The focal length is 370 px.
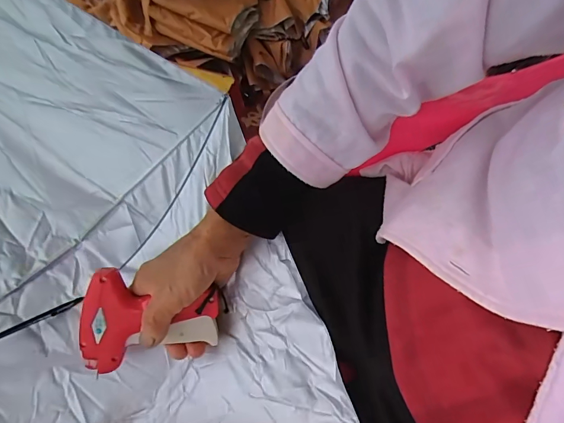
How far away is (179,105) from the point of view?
0.38 meters

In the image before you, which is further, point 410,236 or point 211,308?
point 211,308

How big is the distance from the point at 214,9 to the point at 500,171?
836 millimetres

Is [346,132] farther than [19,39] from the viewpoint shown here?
No

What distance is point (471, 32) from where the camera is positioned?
219 mm

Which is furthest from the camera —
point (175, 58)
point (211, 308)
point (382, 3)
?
point (175, 58)

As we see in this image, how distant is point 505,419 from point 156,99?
38.2 centimetres

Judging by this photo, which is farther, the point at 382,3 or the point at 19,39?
the point at 19,39

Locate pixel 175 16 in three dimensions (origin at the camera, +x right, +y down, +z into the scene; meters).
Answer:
(-0.246, -0.455, 0.889)

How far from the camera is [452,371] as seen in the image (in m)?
0.23

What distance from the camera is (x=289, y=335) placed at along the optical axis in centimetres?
36.4

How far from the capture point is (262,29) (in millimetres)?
941

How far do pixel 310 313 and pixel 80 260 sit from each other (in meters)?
0.26

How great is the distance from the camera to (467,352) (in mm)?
220

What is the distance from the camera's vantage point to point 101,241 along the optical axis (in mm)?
418

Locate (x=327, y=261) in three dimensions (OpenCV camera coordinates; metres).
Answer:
(0.046, 0.049, 0.364)

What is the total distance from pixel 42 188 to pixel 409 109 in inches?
14.84

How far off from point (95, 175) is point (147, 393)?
0.23m

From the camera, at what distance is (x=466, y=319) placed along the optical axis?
0.22 m

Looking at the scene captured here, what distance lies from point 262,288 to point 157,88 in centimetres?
22.4

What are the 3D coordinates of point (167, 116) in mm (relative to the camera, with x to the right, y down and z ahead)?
(-114, -96, 384)

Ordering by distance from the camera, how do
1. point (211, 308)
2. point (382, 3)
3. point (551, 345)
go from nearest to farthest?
point (551, 345) < point (382, 3) < point (211, 308)

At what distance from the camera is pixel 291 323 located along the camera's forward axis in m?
0.36
